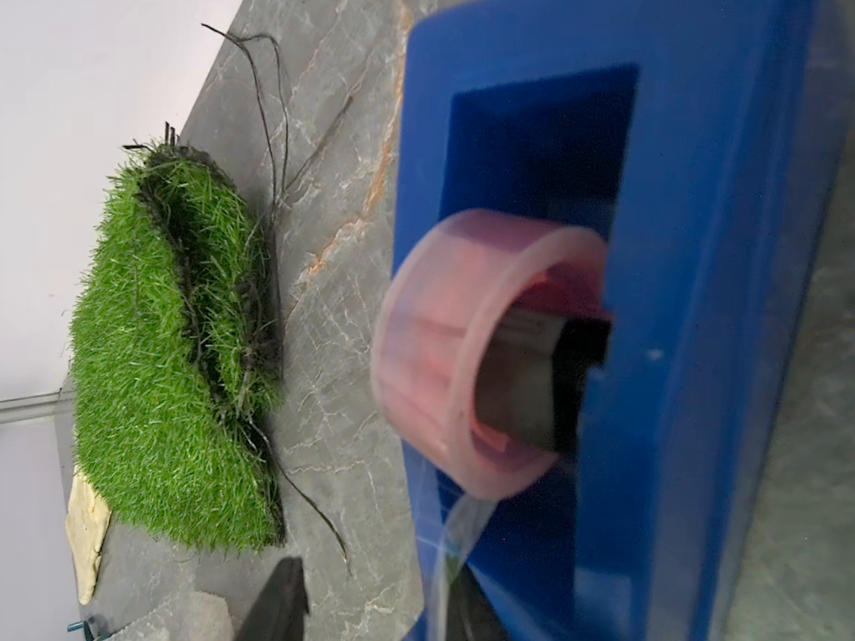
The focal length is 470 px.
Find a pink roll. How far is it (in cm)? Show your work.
Location: (490, 260)
Endpoints: (441, 467), (524, 218)
Apparent size = √((524 − 441)² + (467 − 218)²) = 262 px
Physical size ≈ 3.9 cm
Distance = focal length × physical size ÷ apparent size = 470 × 3.9 ÷ 262 = 7.0 cm
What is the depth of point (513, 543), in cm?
9.9
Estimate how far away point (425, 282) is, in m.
0.074
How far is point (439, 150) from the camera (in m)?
0.085
